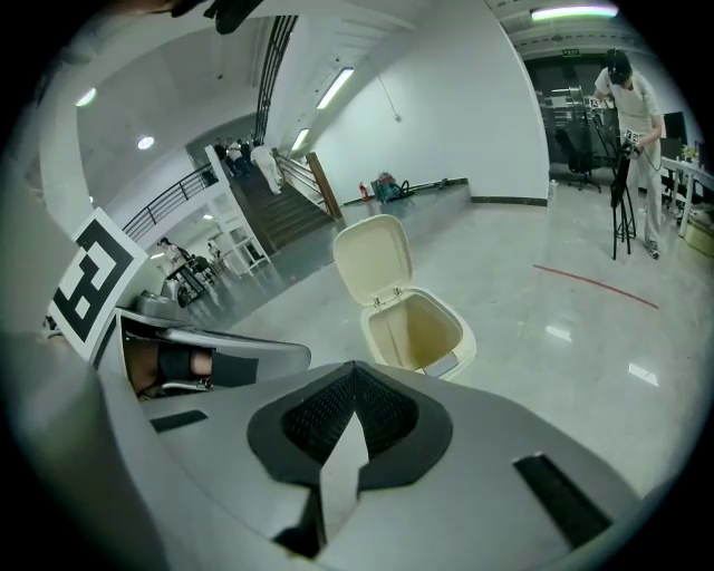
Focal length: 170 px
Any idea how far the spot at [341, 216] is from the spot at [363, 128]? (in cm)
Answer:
About 185.4 centimeters apart.
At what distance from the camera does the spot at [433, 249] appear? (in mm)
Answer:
Close to 1369 millimeters.
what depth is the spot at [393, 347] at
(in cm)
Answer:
Approximately 59.0 centimeters.
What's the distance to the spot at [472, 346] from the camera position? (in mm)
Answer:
The depth is 272 millimeters.
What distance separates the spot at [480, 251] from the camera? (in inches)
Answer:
It's about 42.9 inches away.
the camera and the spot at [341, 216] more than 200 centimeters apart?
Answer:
yes
